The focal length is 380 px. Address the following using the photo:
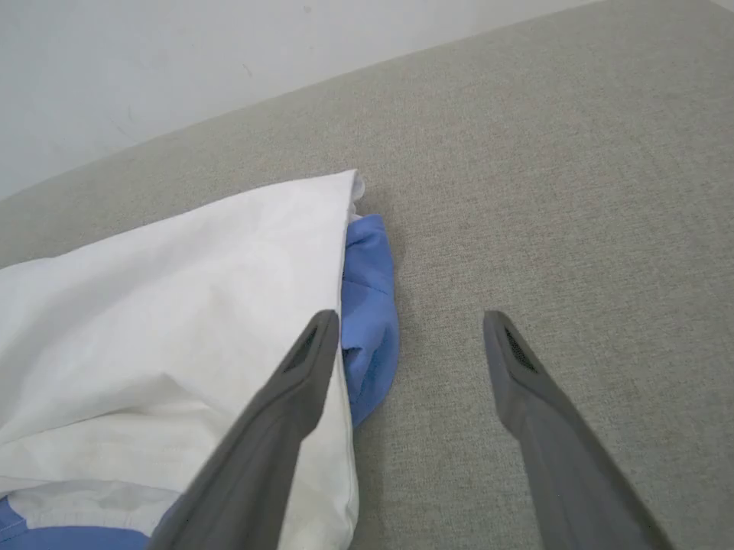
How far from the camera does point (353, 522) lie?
0.488 ft

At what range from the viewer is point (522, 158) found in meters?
0.23

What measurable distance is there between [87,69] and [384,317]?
2.314ft

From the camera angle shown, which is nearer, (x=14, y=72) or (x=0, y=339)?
(x=0, y=339)

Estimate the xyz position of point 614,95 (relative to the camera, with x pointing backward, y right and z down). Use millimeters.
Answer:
(-246, 176, -129)

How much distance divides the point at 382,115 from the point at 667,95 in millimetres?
214

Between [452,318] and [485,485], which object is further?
[452,318]

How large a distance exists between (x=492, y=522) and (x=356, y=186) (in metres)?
0.18

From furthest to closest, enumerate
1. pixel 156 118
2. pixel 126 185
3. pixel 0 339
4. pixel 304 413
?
pixel 156 118, pixel 126 185, pixel 0 339, pixel 304 413

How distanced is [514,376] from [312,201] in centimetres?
16.9

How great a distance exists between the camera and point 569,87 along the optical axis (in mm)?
267

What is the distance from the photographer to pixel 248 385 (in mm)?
183

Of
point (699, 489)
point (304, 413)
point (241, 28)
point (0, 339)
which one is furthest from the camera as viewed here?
point (241, 28)

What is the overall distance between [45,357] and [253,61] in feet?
1.70

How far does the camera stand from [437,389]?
0.18 metres

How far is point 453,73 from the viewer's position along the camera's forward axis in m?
0.34

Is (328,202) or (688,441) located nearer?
(688,441)

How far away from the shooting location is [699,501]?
11.9 cm

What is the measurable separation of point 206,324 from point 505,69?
1.014ft

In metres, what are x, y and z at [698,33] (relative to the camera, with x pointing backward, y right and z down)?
(-0.272, 0.276, -0.204)

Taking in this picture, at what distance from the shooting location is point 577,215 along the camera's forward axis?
0.19 meters

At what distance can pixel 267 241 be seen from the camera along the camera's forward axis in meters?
0.23

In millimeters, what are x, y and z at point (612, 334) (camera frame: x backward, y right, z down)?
(-157, 110, 27)
